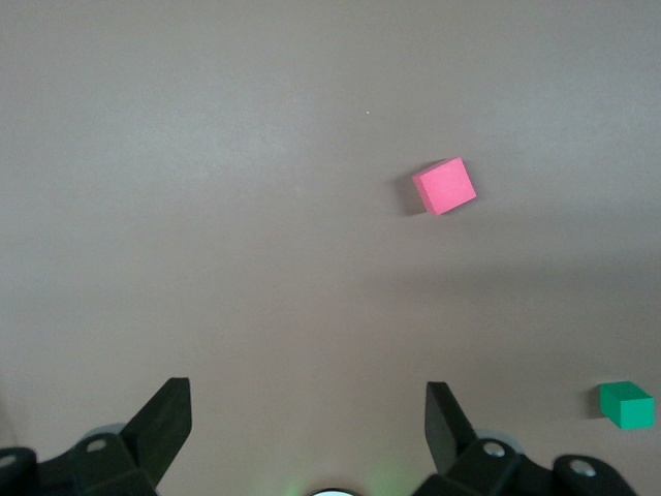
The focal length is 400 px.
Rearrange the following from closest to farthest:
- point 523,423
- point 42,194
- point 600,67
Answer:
point 600,67 → point 42,194 → point 523,423

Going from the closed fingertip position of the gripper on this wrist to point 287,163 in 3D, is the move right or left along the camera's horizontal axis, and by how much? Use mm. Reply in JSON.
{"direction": "left", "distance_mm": 58}

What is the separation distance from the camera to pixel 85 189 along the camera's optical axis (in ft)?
2.007

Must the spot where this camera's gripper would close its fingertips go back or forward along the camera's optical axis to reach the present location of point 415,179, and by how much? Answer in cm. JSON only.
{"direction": "forward", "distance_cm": 40.6}

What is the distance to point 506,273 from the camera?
0.620 metres

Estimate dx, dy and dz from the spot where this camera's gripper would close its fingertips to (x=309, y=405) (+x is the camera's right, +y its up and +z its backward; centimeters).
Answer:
(-3.1, -19.5, -50.6)

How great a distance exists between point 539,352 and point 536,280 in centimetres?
12.2

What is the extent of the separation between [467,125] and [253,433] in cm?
60.5

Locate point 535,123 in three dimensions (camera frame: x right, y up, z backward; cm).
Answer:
(29.3, 18.7, -57.7)

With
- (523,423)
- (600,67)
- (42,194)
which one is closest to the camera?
(600,67)

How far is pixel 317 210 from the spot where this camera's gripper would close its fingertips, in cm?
46.3

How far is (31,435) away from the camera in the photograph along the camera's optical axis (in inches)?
27.38

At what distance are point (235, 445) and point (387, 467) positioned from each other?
266 mm

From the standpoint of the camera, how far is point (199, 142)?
59.4 centimetres

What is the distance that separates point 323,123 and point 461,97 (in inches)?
7.92

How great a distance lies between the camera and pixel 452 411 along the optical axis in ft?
0.411

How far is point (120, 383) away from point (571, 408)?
75.8 centimetres

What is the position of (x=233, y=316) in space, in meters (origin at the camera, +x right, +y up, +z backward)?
(-0.161, -0.104, -0.645)

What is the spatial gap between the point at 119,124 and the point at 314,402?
1.748 feet

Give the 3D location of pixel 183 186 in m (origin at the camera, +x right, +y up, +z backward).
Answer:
(-0.229, 0.100, -0.607)

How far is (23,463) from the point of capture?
96 millimetres

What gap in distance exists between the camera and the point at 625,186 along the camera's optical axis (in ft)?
1.939

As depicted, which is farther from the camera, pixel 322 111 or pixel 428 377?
pixel 428 377

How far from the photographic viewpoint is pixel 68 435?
0.694 metres

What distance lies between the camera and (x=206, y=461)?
69.7cm

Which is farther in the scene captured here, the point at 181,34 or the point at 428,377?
the point at 428,377

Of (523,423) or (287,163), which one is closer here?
(287,163)
